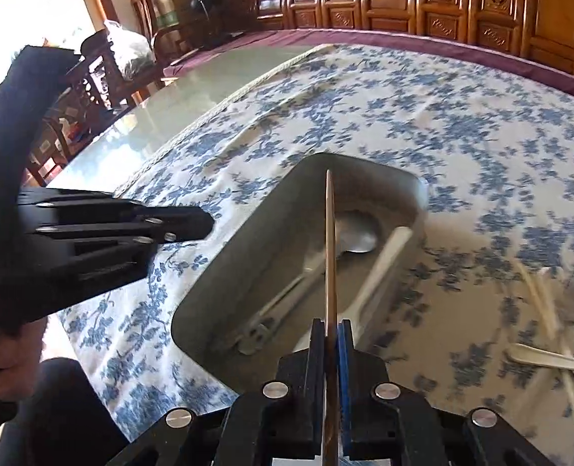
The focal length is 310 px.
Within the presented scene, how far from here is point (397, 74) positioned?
495 millimetres

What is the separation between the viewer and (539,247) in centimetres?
21.5

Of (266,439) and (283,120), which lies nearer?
(266,439)

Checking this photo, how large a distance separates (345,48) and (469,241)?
606 mm

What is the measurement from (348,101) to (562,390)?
46.3 cm

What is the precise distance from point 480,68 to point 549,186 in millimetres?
372

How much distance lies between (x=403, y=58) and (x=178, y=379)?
2.223 feet

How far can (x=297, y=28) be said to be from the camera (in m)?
1.398

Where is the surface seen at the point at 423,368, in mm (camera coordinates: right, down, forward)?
(94, 95, 187)

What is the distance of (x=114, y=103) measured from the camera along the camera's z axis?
1250mm

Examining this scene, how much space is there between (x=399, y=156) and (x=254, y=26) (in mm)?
1708

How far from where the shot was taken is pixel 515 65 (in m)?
0.720

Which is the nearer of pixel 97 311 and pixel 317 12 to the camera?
pixel 97 311

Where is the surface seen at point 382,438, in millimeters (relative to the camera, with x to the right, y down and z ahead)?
(22, 50, 61)

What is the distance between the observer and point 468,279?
0.719ft

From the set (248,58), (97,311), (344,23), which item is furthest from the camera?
(344,23)

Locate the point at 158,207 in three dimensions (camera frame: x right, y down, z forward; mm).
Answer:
(-82, -17, 185)

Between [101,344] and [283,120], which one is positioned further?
[283,120]

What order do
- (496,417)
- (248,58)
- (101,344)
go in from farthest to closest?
(248,58) → (101,344) → (496,417)

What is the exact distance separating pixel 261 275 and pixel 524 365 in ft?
0.759

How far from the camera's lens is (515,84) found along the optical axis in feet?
1.370

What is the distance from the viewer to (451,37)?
93.8cm

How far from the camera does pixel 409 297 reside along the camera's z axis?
0.739 feet
